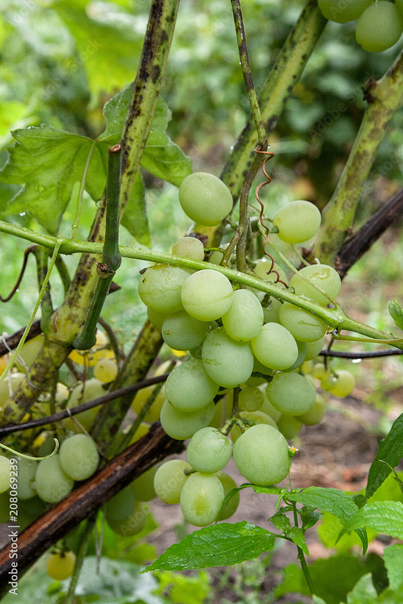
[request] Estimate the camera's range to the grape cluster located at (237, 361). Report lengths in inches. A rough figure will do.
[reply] 11 inches.
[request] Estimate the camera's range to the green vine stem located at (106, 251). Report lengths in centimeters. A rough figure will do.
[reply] 27 centimeters.
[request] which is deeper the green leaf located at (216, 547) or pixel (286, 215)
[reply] Pixel (286, 215).
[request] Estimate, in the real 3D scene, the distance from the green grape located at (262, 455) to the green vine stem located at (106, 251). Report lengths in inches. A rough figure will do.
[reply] 4 inches.
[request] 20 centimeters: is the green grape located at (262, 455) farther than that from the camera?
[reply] Yep.
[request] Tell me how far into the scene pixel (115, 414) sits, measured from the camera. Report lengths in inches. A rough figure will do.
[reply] 15 inches.
